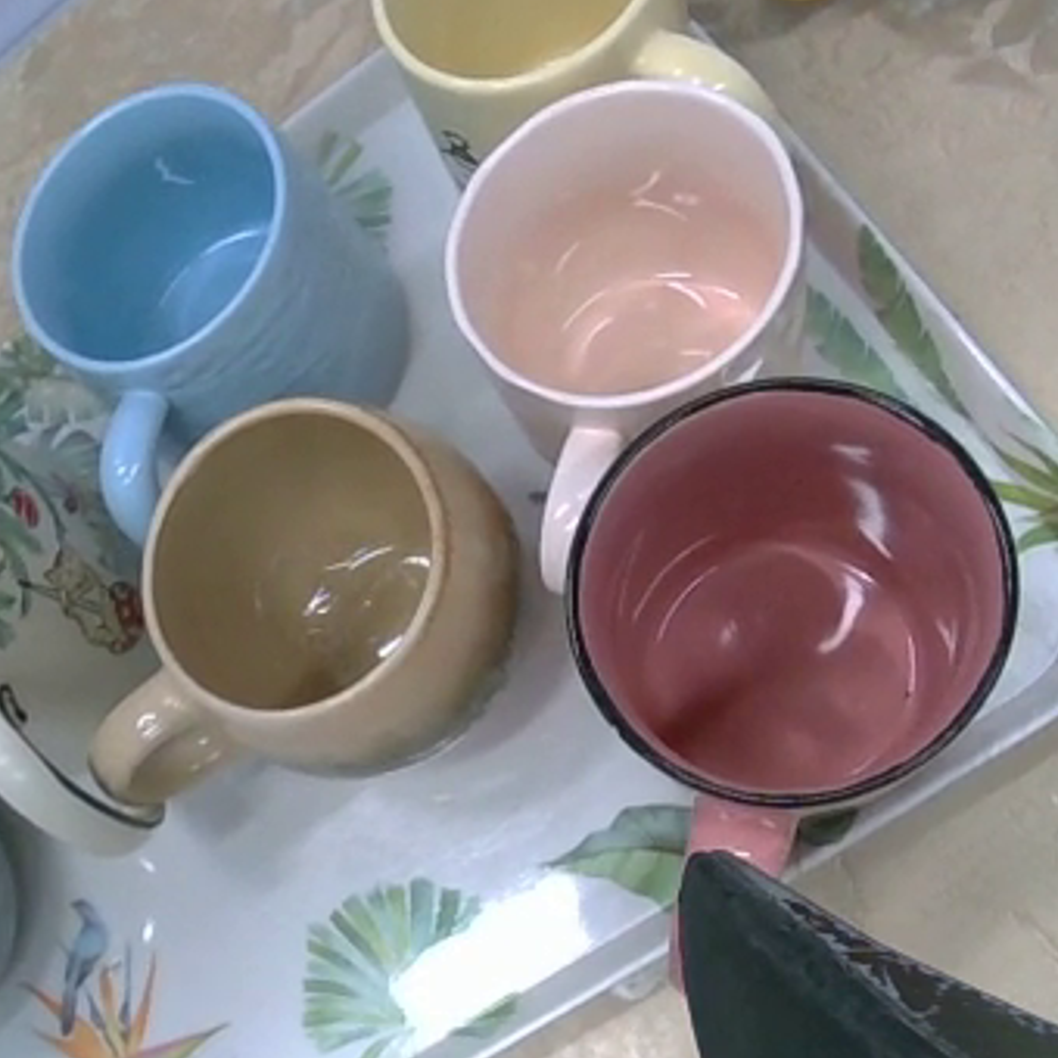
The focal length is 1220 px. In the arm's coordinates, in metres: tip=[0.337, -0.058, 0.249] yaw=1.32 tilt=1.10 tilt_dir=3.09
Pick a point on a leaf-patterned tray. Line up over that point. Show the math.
Leaf-patterned tray: at (362, 938)
Going straight down, the gripper lands at: (635, 930)
Gap right in the image ≈ -0.084 m
Gap up in the image ≈ -0.002 m
Image right, in the arm's axes = (cos(yaw), sin(yaw)) = (cos(1.32), sin(1.32)) = (0.248, 0.969)
Image up, in the arm's axes = (-sin(yaw), cos(yaw)) = (-0.969, 0.248)
Move = gap right × image right + gap up × image up = -0.084 × (0.248, 0.969) + (-0.002) × (-0.969, 0.248) = (-0.019, -0.082) m
New position = tip + move = (0.337, -0.058) + (-0.019, -0.082) = (0.318, -0.140) m
Length of the move = √((-0.019)² + (-0.082)²) = 0.084 m
Already lined up (within 0.02 m)? 0.084 ≥ 0.02, so no
